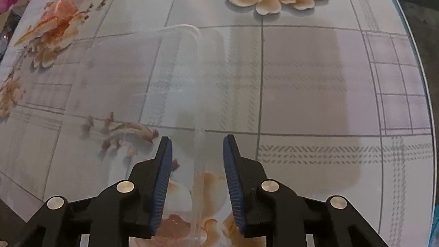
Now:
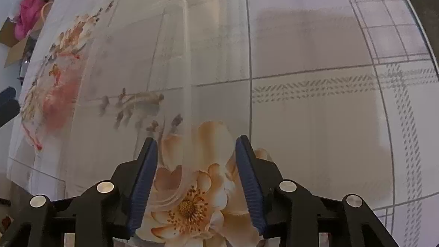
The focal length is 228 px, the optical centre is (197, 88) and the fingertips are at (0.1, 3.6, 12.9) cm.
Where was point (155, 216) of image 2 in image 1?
out of view
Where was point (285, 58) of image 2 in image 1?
[297, 116]
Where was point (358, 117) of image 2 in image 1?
[357, 189]
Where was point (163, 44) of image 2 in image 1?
[161, 69]
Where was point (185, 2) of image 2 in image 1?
[190, 21]
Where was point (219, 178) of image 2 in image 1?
[215, 234]
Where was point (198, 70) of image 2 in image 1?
[200, 111]
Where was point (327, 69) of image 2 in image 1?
[337, 136]
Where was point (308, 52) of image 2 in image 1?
[321, 114]
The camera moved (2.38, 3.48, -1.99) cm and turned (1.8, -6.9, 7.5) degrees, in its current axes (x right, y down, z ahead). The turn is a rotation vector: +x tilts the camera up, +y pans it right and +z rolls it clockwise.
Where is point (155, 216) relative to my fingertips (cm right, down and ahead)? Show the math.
Same point in image 1: out of view, so can't triangulate
Depth ≈ 14.5 cm
Right of the camera ≈ -3.0 cm
Down from the camera ≈ 9.2 cm
Offset = (right, down, depth) - fingertips = (-3.0, 9.2, 14.5) - (0.1, 3.6, 12.9) = (-3.1, 5.6, 1.6) cm
Between the fingers? no
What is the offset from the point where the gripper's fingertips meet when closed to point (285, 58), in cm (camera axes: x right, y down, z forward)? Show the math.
Same point in image 1: (297, 116)
Lens distortion: small
With the camera's turn undone = (297, 116) rotated by (-1.8, 6.9, -7.5) degrees = (336, 109)
Disparity in x = 336 - 285 = 51 px
Pixels from centre = 336 - 197 = 139 px
Depth = (focal length × move right - pixels from centre × move ahead) / disparity = (228 × 2.38 - 139 × (-1.99)) / 51 = (542.64 - (-276.61)) / 51 = 819.25 / 51 = 16.1 cm
Right of the camera ≈ 6.7 cm
Down from the camera ≈ -2.3 cm
Offset = (right, down, depth) - fingertips = (6.7, -2.3, 16.1) - (0.1, 3.6, 12.9) = (6.6, -5.9, 3.2) cm
Between the fingers? no
